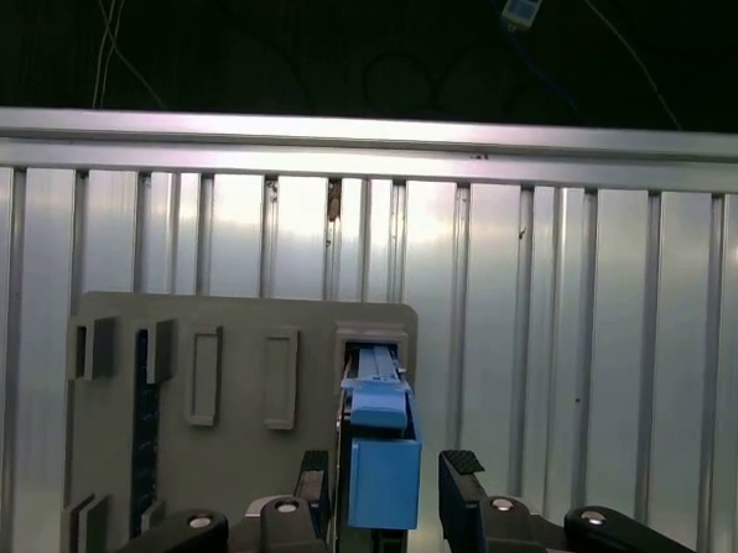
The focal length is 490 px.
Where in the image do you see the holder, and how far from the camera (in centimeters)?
[235,347], 29.4 centimeters

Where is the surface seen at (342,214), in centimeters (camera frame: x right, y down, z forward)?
(-1.7, -3.9, 30.6)

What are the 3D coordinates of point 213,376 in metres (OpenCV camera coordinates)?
(-0.092, 0.059, 0.287)

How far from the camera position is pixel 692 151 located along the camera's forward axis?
305mm

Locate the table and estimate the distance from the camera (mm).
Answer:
(560, 347), 308 mm

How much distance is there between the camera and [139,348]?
0.892ft

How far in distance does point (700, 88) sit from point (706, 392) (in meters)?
1.131

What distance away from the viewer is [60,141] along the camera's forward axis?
30.4 centimetres

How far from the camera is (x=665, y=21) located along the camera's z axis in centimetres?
114.6

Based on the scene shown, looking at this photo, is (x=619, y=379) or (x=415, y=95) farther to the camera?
(x=415, y=95)

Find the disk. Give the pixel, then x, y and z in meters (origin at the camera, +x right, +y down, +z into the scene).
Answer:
(379, 410), at (0.003, 0.041, 0.151)

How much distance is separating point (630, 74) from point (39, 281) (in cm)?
126.5

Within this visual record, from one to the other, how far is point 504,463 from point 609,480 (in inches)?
2.64

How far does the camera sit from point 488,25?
113.6 centimetres

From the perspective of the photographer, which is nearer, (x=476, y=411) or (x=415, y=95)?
(x=476, y=411)

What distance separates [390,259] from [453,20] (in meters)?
1.029

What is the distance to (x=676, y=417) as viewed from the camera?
30.9cm

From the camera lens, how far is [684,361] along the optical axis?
0.309 m

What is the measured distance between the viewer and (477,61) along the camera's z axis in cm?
113.7
